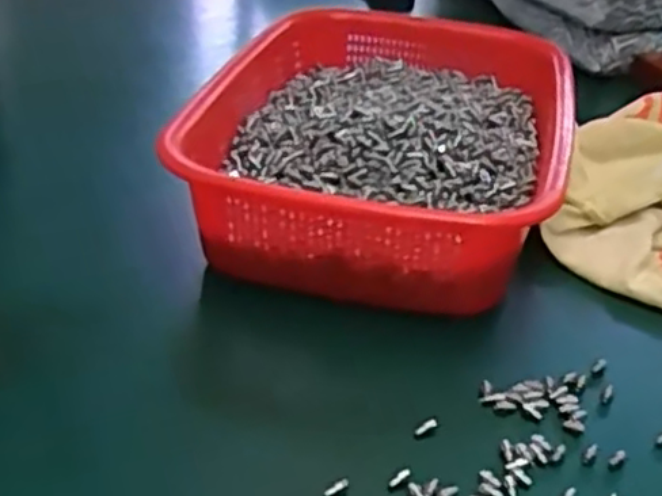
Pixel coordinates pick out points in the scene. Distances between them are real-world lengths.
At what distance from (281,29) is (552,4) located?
0.29 m

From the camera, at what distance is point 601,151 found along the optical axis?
0.52 meters

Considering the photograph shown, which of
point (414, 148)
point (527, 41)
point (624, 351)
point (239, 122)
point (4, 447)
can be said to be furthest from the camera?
point (527, 41)

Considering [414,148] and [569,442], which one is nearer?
[569,442]

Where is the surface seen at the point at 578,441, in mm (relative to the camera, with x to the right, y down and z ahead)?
(109, 85, 367)

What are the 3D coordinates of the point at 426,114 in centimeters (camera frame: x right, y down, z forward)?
(5.7, -7.9, 50.4)

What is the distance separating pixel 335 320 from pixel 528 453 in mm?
127

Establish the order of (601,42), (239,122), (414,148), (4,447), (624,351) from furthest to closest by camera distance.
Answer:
1. (601,42)
2. (239,122)
3. (414,148)
4. (624,351)
5. (4,447)

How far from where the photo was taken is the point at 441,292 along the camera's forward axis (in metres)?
0.43

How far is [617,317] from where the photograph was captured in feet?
1.48

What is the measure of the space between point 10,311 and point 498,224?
0.25 meters

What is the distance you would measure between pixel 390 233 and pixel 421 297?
4.2 cm

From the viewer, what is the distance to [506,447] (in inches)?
14.07

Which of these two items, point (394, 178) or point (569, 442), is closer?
point (569, 442)

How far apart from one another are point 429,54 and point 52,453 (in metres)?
0.40

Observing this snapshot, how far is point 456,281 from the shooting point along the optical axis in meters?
0.42

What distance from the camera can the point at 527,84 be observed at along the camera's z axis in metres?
0.61

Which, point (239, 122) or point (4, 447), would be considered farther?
point (239, 122)

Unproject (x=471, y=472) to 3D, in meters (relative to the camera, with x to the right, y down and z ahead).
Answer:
(0.058, 0.092, 0.346)

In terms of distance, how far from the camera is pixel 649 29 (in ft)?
2.44

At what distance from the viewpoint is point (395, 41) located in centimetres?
63.3

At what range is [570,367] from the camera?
1.327ft

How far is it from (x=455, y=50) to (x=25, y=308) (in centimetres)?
35.2
